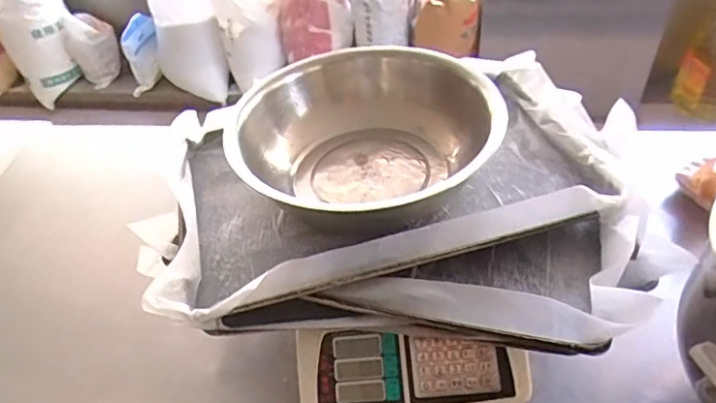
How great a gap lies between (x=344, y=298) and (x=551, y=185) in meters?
0.350

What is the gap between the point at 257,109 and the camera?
0.791m

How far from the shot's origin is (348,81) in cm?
86.6

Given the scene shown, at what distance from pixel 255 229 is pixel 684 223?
2.668 feet

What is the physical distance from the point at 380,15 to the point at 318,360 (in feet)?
6.326

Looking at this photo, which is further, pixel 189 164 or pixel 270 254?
pixel 189 164

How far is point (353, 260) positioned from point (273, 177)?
195 millimetres

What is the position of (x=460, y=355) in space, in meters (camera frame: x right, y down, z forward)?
(0.149, 0.224, 0.792)

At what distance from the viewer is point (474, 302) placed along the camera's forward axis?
648 mm

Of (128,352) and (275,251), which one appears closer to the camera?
(275,251)

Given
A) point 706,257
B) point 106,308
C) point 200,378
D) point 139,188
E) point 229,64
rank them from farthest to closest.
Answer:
point 229,64
point 139,188
point 106,308
point 200,378
point 706,257

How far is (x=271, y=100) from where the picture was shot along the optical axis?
828 millimetres

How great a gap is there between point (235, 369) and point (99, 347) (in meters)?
0.256

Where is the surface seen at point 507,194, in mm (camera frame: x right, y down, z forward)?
(220, -11, 797)

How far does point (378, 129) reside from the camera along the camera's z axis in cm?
91.7

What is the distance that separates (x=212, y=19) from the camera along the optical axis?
8.476 feet

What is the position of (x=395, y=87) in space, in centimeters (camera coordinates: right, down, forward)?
(6.1, -18.8, 89.3)

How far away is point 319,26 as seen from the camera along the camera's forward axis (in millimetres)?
2629

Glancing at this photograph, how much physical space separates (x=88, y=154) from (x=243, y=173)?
793 millimetres

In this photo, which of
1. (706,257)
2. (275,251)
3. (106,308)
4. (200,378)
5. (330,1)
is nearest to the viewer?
(706,257)

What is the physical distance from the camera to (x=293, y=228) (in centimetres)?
77.6

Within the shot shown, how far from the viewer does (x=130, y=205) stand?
1204 millimetres

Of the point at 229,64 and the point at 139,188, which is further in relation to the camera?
the point at 229,64
